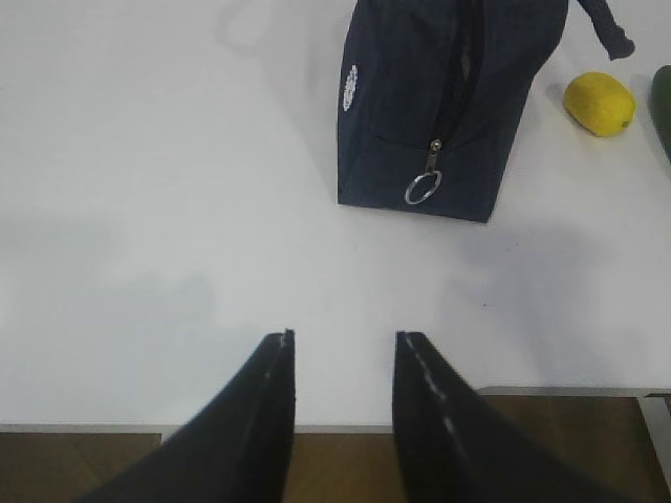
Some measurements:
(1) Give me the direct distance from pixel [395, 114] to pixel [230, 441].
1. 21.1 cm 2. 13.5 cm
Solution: 1.
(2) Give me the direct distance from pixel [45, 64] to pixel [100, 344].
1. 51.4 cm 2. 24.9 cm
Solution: 2.
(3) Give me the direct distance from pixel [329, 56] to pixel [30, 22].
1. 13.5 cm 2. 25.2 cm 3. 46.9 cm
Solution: 2.
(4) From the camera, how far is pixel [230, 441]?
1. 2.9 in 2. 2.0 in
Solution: 1.
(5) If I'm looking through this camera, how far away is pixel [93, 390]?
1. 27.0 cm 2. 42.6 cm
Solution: 1.
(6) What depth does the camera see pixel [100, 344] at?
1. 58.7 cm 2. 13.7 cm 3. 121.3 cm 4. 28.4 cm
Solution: 4.
